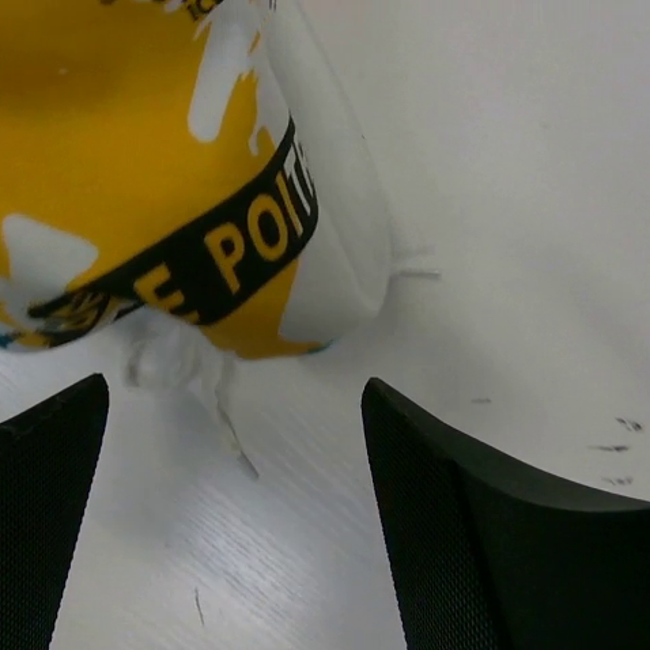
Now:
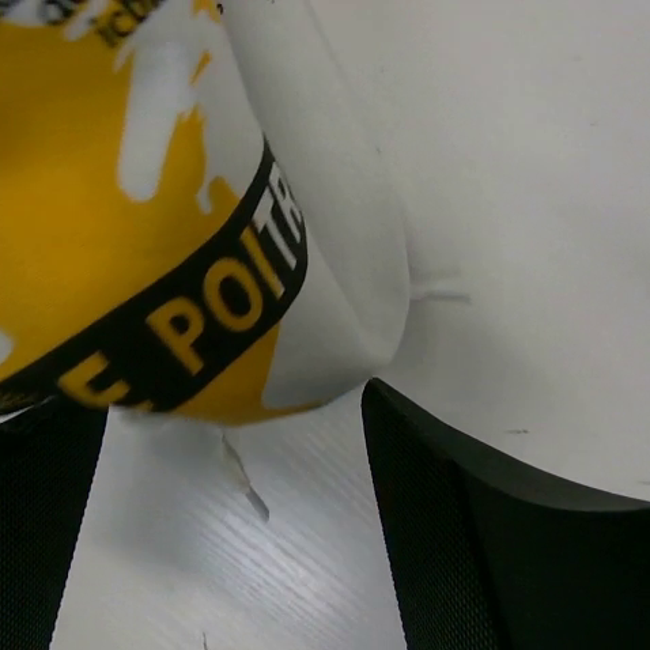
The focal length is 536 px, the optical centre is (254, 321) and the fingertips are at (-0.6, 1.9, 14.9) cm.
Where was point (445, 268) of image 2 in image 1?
[417, 247]
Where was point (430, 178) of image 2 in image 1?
[403, 168]
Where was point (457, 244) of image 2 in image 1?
[427, 226]
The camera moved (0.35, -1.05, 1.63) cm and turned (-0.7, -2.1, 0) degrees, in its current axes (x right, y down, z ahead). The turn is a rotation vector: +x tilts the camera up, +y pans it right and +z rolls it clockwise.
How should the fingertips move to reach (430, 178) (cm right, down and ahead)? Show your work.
Match in image 1: (403, 168)
Lens distortion: small
With the camera's turn undone = (403, 168) rotated by (0.7, 2.1, 0) degrees = (425, 159)
Disparity in y = 159 - 178 = -19 px
Pixels from centre = 159 - 321 = -162 px
Depth = (focal length * move down - pixels from centre * move ahead) / disparity = (536 * (-1.05) - (-162) * 1.63) / (-19) = (-562.8 - (-264.06)) / (-19) = -298.74 / (-19) = 15.7 cm
Right of the camera = (x - centre x) * depth / focal length = (430 - 254) * 15.7 / 536 = 5.2 cm
Down from the camera = (y - centre y) * depth / focal length = (178 - 321) * 15.7 / 536 = -4.2 cm
Offset = (right, down, depth) - fingertips = (5.2, -4.2, 15.7) - (-0.6, 1.9, 14.9) = (5.8, -6.1, 0.8) cm
Is that point where the fingertips would close? no
